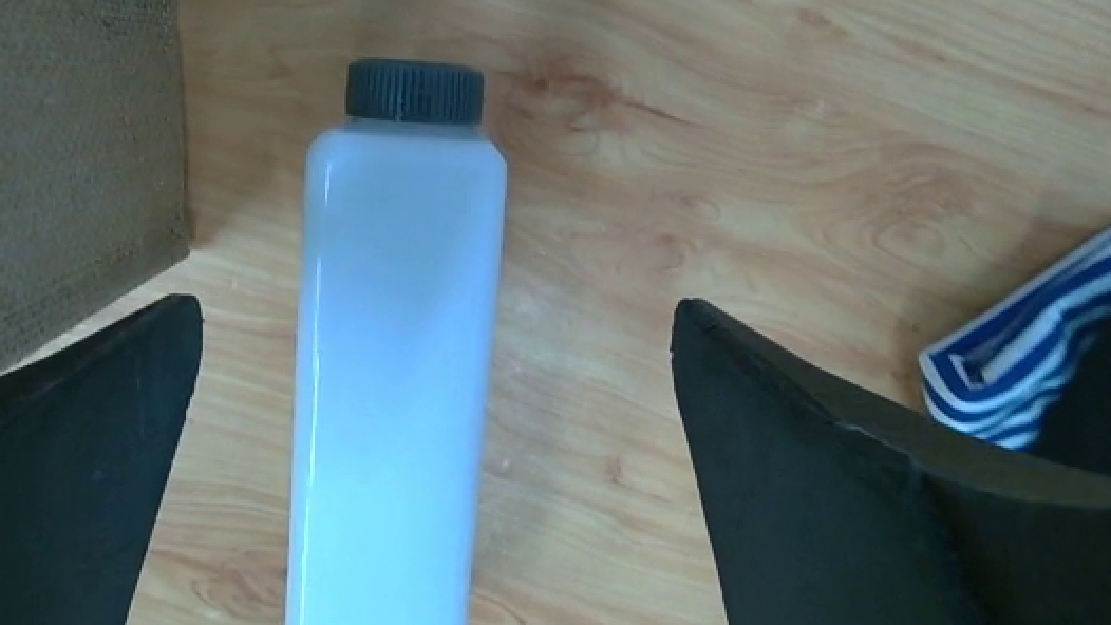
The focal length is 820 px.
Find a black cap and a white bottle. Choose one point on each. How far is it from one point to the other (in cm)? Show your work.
Black cap: pixel (387, 89), depth: about 19.4 cm
White bottle: pixel (406, 182), depth: about 18.1 cm
Difference across the image: about 2.3 cm
Depth difference = 19.4 - 18.1 = 1.3 cm
Distance = sqrt(difference across the image^2 + depth difference^2) = sqrt(2.3^2 + 1.3^2) = 2.6 cm
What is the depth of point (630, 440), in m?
0.273
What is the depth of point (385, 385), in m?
0.189
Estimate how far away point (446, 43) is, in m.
0.250
